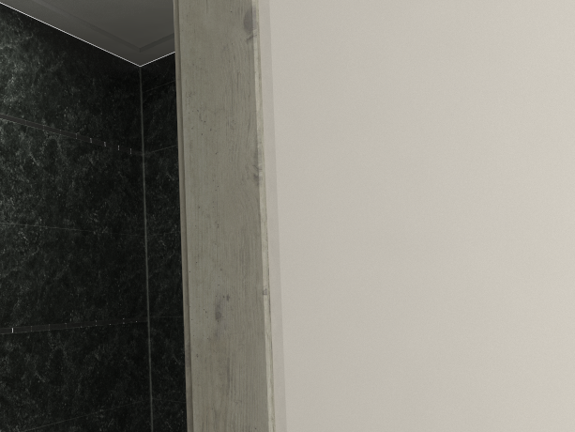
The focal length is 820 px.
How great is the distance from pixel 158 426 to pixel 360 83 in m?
4.41

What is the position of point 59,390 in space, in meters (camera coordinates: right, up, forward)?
(-1.29, -0.99, 4.69)

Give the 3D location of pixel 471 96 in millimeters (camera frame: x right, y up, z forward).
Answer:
(326, 212, 1444)

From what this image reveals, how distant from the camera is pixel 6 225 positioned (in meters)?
4.40

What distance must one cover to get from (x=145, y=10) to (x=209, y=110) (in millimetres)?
3333

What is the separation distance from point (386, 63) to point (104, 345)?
3994 mm

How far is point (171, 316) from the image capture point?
17.8ft

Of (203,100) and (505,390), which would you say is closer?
(505,390)

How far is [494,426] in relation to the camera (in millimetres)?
1385

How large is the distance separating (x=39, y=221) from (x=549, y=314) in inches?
148

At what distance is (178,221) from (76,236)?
0.70 m

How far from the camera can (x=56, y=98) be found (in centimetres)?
489

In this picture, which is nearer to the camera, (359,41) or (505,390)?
(505,390)

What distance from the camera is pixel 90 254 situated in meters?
5.07

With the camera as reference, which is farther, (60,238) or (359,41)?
(60,238)

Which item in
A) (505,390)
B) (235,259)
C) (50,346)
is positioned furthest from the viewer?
(50,346)

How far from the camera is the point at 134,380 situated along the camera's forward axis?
17.7 feet

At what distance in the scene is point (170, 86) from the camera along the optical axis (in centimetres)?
549

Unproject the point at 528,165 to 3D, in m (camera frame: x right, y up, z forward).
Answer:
(0.42, 0.09, 1.40)

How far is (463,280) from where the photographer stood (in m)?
1.42

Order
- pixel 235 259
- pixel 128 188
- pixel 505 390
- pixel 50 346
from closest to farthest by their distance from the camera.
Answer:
pixel 505 390 → pixel 235 259 → pixel 50 346 → pixel 128 188

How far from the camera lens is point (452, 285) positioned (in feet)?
4.69

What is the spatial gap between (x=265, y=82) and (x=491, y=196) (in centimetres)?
49
